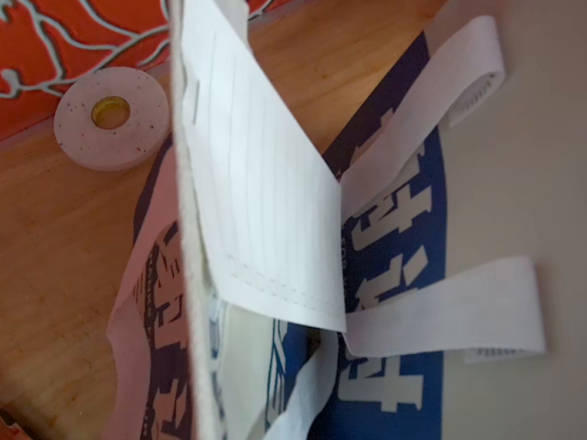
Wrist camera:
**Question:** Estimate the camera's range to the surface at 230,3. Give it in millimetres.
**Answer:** The camera is 112 millimetres from the surface at 230,3.

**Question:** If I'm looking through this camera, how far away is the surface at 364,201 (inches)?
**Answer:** That's 9.3 inches.

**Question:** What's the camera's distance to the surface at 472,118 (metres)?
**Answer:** Looks like 0.169 metres.

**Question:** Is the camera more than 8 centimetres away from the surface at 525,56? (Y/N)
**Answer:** Y.

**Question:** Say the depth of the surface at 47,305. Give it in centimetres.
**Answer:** Roughly 31.7 centimetres from the viewpoint.

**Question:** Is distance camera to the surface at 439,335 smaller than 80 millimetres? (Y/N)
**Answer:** N.

